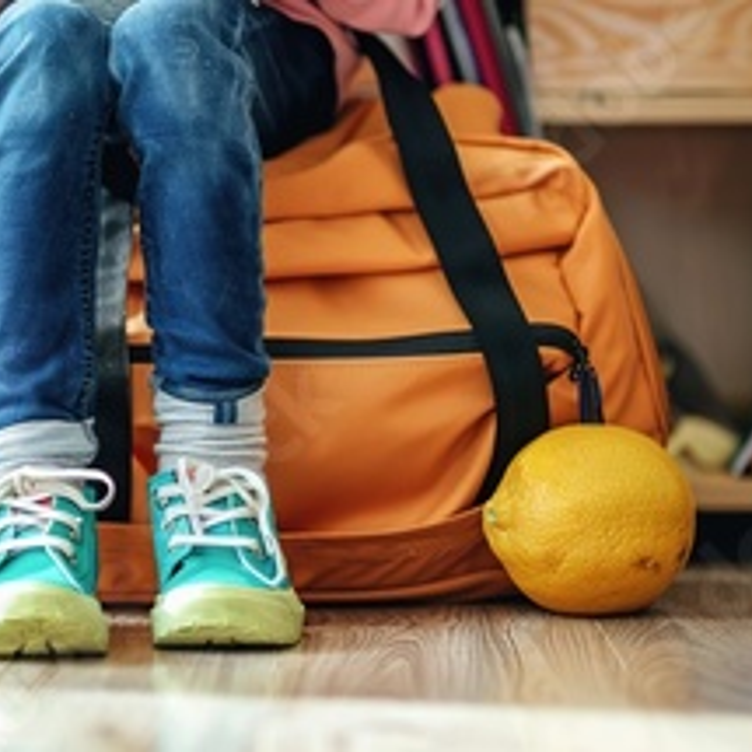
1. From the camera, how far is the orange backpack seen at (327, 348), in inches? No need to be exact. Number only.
83
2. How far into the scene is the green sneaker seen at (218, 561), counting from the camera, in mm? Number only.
1947
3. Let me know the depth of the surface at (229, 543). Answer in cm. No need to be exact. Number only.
194
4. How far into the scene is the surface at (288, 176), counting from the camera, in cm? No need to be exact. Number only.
216
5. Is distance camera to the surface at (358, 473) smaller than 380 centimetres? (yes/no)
yes
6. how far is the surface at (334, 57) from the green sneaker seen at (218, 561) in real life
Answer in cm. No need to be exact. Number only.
41
